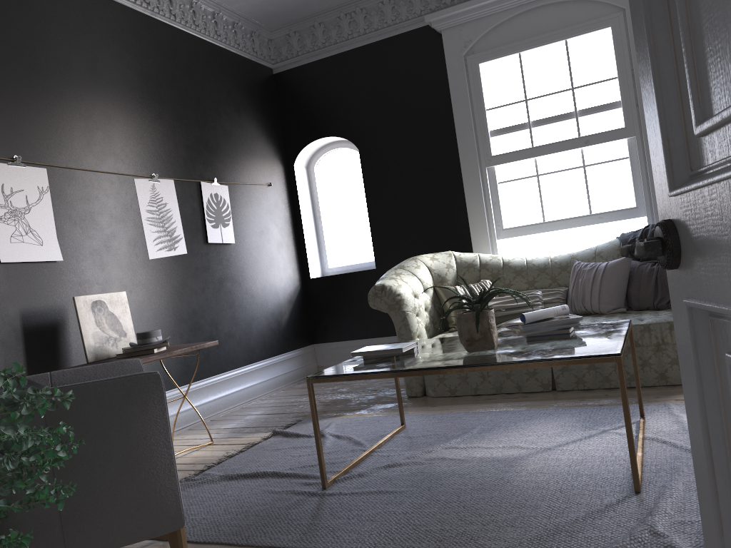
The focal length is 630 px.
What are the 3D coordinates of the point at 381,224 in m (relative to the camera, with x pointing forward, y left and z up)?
(6.84, -0.17, 0.67)

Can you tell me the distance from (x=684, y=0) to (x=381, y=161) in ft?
19.8

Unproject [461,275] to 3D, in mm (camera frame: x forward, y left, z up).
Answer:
(5715, -867, 105)

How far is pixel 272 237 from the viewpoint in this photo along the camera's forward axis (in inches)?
268

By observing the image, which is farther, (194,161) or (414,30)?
(414,30)

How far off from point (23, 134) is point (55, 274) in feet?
3.12

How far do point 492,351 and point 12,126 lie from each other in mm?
3420

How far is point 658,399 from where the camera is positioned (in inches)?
154

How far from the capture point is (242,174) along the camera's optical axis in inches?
254

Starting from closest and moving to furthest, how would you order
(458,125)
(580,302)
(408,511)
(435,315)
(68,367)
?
(408,511) → (68,367) → (580,302) → (435,315) → (458,125)

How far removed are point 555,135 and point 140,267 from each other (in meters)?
3.90

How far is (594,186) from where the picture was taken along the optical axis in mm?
5886

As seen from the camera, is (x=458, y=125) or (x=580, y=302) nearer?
(x=580, y=302)

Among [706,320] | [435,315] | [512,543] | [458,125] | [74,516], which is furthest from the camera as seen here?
[458,125]

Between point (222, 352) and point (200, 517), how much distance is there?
9.66 ft

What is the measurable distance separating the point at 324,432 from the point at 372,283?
294 cm

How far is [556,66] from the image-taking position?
589cm

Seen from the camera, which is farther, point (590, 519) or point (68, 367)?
point (68, 367)

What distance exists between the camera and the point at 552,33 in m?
5.86

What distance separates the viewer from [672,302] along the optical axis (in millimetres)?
1027

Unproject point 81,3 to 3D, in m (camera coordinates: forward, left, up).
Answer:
(4.82, 2.16, 2.16)

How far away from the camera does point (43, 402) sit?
1546mm

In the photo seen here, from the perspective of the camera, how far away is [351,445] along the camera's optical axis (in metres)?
3.84
